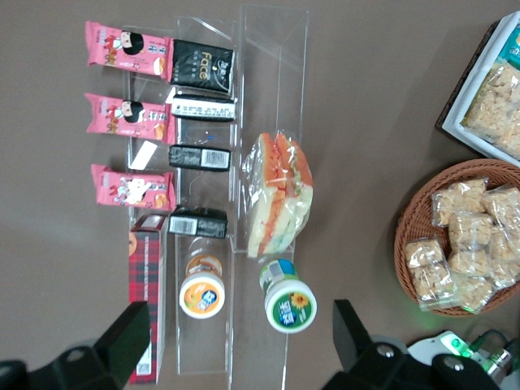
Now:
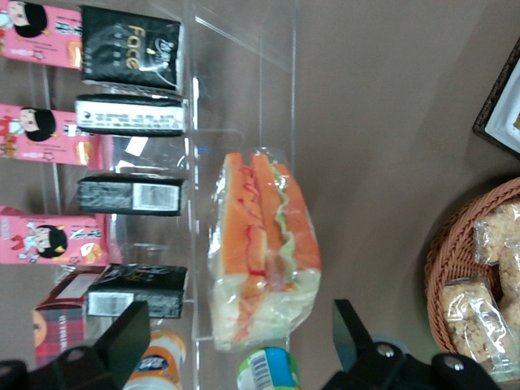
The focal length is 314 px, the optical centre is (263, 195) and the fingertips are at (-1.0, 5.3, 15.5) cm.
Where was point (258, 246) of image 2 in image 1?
[282, 177]
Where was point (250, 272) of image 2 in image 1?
[278, 188]
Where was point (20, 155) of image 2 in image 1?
[120, 132]
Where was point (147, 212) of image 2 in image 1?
[209, 168]
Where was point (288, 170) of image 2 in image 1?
[297, 144]
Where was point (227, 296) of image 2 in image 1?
[266, 199]
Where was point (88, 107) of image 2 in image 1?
[179, 102]
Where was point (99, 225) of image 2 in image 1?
[166, 181]
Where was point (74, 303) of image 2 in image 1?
[153, 229]
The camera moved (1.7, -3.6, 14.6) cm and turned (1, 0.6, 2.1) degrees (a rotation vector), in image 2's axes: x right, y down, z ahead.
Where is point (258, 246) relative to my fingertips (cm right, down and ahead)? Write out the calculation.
In image 1: (282, 177)
Lens distortion: small
With the camera's turn undone = (282, 177) rotated by (-1, -0.6, -2.1) degrees = (278, 182)
Parallax in y = 182 - 246 = -64 px
Pixels from centre = 182 - 195 = -13 px
Depth = (focal length · move down - pixels from centre · move ahead) / parallax = (314 · (-3.6) - (-13) · 14.6) / (-64) = (-1130.4 - (-189.8)) / (-64) = -940.6 / (-64) = 14.7 cm
Right of the camera = (x - centre x) · depth / focal length = (258 - 263) · 14.7 / 314 = -0.2 cm
Down from the camera = (y - centre y) · depth / focal length = (246 - 195) · 14.7 / 314 = 2.4 cm
From the fingertips = (right, down, depth) - fingertips = (-0.2, 2.4, 14.7) - (-1.0, 5.3, 15.5) = (0.8, -2.9, -0.8) cm
Would closing now pinch that exact spot? no
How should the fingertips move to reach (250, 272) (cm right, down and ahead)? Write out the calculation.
In image 1: (278, 188)
Lens distortion: small
With the camera's turn undone = (278, 188) rotated by (-1, -0.6, -2.1) degrees = (275, 193)
Parallax in y = 193 - 272 = -79 px
Pixels from centre = 193 - 195 = -2 px
Depth = (focal length · move down - pixels from centre · move ahead) / parallax = (314 · (-3.6) - (-2) · 14.6) / (-79) = (-1130.4 - (-29.2)) / (-79) = -1101.2 / (-79) = 13.9 cm
Right of the camera = (x - centre x) · depth / focal length = (250 - 263) · 13.9 / 314 = -0.6 cm
Down from the camera = (y - centre y) · depth / focal length = (272 - 195) · 13.9 / 314 = 3.4 cm
From the fingertips = (right, down, depth) - fingertips = (-0.6, 3.4, 13.9) - (-1.0, 5.3, 15.5) = (0.4, -1.9, -1.6) cm
Would closing now pinch that exact spot? no
